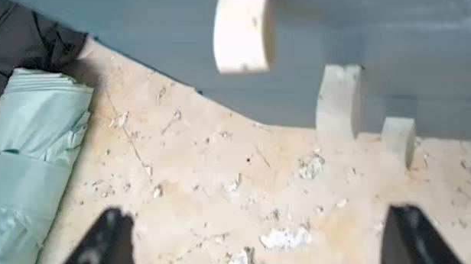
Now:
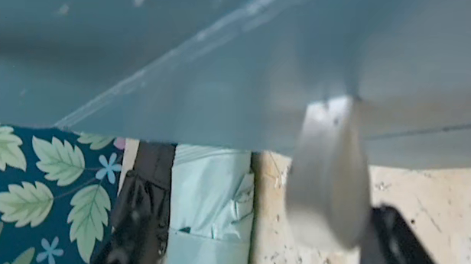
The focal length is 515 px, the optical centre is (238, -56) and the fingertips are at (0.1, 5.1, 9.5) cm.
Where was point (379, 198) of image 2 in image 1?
[221, 142]
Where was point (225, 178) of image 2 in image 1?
[66, 112]
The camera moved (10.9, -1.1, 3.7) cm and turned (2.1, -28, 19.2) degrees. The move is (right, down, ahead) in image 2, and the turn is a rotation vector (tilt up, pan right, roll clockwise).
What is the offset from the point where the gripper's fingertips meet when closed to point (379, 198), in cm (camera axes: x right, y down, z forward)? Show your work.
Same point in image 1: (221, 142)
Lens distortion: small
With the camera's turn undone = (221, 142) rotated by (-2.1, 28, -19.2) degrees = (574, 142)
Parallax in x = 574 - 379 = 195 px
Pixels from centre = 574 - 238 = 336 px
Depth = (focal length · move right - pixels from centre · move ahead) / parallax = (515 · 10.9 - 336 · 3.7) / 195 = (5613.5 - 1243.2) / 195 = 4370.3 / 195 = 22.4 cm
Right of the camera ≈ 6.1 cm
Down from the camera ≈ 10.3 cm
From the fingertips = (right, down, depth) - fingertips = (6.1, 10.3, 22.4) - (0.1, 5.1, 9.5) = (6.0, 5.2, 12.9) cm
Between the fingers? no
